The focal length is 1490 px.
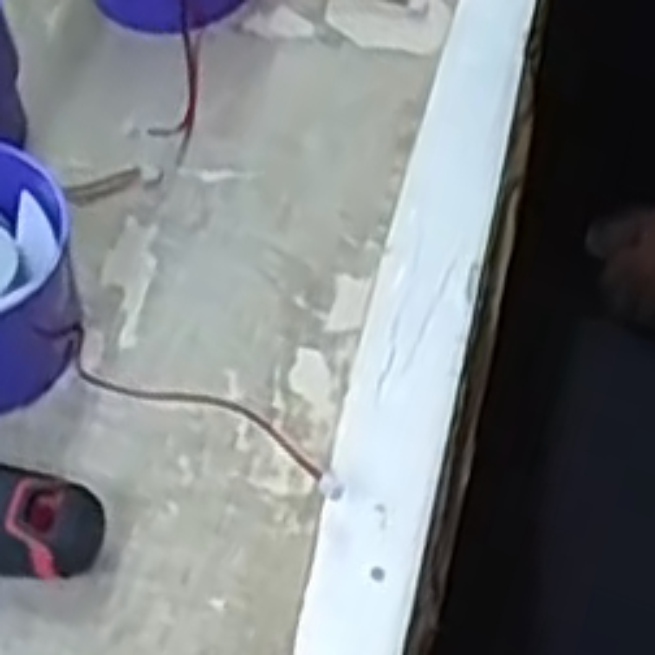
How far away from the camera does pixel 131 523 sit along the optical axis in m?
0.323

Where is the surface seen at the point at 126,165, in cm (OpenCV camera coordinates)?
(-5.0, -4.1, 37.3)

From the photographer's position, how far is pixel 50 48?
402 millimetres

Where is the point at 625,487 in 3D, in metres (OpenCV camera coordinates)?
(0.092, 0.049, 0.460)

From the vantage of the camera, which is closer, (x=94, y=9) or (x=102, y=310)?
(x=102, y=310)

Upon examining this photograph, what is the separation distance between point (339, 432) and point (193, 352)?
40 millimetres

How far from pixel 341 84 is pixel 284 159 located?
0.028m

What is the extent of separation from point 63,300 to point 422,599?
0.103m

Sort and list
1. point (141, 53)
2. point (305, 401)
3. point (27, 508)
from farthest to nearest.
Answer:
point (141, 53)
point (305, 401)
point (27, 508)

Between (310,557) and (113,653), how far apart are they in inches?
1.75

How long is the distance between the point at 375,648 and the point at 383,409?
2.19 inches

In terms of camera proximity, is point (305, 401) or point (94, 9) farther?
point (94, 9)

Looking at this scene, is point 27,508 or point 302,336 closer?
point 27,508

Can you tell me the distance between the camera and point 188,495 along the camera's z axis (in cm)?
32.5

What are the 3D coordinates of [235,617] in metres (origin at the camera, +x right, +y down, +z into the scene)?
(-0.019, 0.059, 0.309)

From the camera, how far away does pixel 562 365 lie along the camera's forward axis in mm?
466

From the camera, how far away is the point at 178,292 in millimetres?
355

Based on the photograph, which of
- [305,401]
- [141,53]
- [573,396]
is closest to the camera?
[305,401]

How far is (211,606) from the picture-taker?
1.019 feet

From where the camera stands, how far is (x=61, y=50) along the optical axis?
0.402m

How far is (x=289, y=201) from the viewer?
36.8 cm

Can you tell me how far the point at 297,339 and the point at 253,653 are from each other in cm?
7.5

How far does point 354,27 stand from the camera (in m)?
0.394
